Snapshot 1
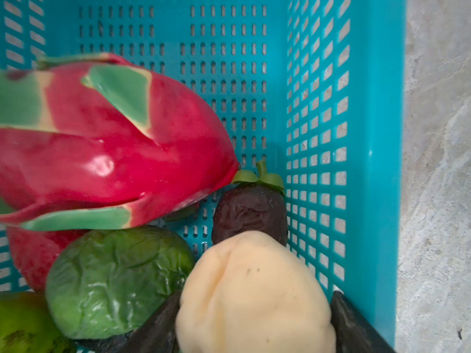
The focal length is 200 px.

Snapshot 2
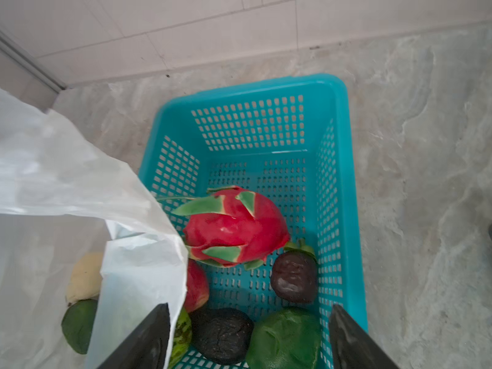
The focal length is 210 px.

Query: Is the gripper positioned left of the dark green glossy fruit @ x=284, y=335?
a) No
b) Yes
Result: b
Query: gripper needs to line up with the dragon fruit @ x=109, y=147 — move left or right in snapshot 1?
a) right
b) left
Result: b
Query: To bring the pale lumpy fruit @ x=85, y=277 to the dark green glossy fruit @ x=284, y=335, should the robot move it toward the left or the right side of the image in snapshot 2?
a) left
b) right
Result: b
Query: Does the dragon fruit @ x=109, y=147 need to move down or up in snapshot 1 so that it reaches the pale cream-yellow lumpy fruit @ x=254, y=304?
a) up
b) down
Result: b
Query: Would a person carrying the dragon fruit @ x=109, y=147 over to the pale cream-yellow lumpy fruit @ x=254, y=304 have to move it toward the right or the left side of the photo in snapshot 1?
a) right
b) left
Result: a
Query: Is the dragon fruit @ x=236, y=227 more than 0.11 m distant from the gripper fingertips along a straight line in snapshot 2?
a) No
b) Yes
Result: b
